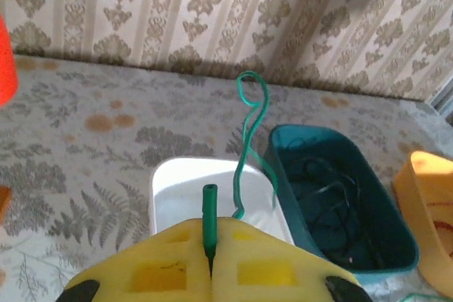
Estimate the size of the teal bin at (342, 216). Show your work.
True span ~ 24.6 cm
Edges: (289, 125), (377, 281)
Apparent span = sqrt((377 - 289)**2 + (281 - 125)**2) = 179 px
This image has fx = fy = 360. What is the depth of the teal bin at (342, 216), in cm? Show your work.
Depth = focal length * true span / apparent span = 360 * 24.6 / 179 = 49.5 cm
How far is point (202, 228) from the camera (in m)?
0.08
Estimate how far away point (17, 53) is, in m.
0.64
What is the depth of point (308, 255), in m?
0.07
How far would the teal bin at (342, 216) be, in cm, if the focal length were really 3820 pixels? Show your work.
Depth = focal length * true span / apparent span = 3820 * 24.6 / 179 = 525.0 cm
